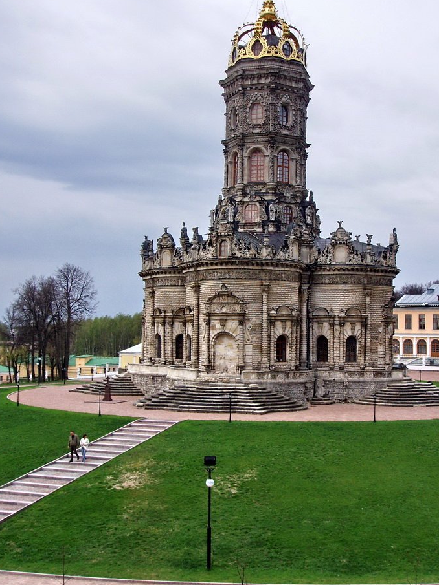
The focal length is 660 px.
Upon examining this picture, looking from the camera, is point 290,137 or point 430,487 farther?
point 290,137

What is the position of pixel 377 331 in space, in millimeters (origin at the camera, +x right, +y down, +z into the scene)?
(11584, 2840, 48215)

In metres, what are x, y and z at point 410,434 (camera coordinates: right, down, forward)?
(9.62, 7.16, 33.21)

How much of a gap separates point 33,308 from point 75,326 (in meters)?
9.25

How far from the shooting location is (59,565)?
62.9 ft

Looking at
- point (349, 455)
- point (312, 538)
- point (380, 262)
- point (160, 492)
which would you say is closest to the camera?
point (312, 538)

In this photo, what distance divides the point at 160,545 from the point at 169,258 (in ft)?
105

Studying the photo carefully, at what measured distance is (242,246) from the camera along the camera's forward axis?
43339 millimetres

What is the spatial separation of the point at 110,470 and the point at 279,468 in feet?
23.3

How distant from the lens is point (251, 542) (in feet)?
68.1

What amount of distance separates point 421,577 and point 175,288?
34.6m

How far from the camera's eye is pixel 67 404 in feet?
143

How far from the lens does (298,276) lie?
150ft

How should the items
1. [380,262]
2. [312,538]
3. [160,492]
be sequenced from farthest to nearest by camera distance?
[380,262] > [160,492] > [312,538]

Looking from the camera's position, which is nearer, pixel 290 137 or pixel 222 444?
pixel 222 444

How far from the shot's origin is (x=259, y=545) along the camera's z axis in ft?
67.7

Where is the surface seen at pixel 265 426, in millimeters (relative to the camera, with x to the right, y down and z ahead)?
(2368, 6983, 34243)

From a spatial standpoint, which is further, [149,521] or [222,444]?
[222,444]

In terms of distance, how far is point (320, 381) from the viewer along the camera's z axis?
47388 millimetres

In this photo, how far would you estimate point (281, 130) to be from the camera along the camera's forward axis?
51.3m

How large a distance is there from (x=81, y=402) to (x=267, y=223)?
708 inches

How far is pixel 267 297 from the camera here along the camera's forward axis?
144 feet

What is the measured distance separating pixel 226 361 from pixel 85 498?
19699 millimetres
